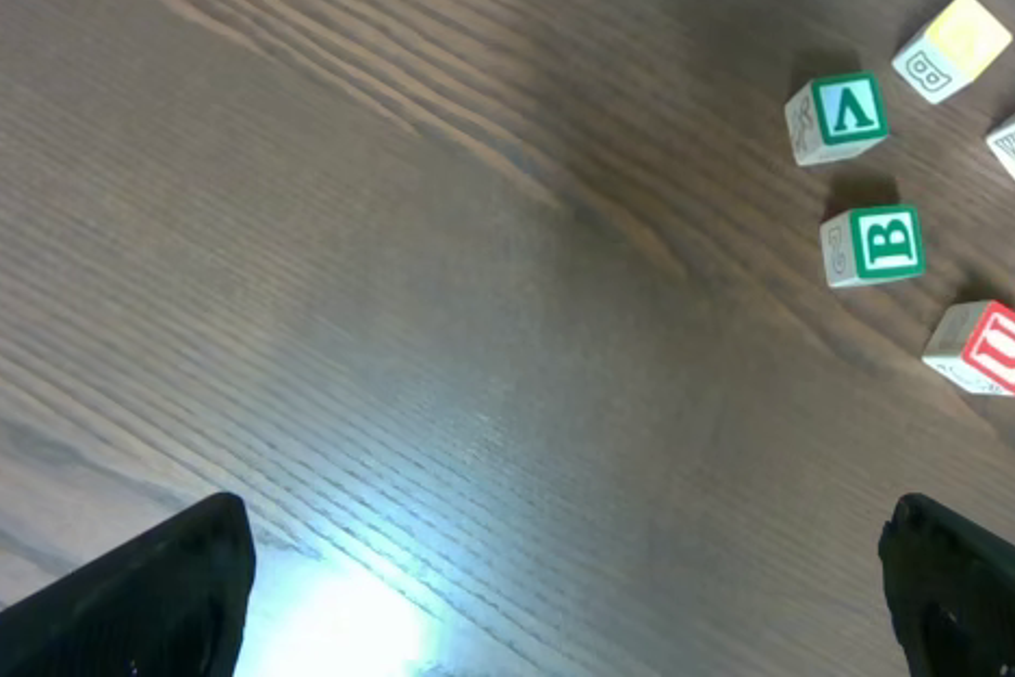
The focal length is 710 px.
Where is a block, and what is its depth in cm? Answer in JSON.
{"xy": [959, 44], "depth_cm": 30.6}
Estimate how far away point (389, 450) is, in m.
0.303
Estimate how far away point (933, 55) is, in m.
0.310
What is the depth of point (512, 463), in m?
0.306
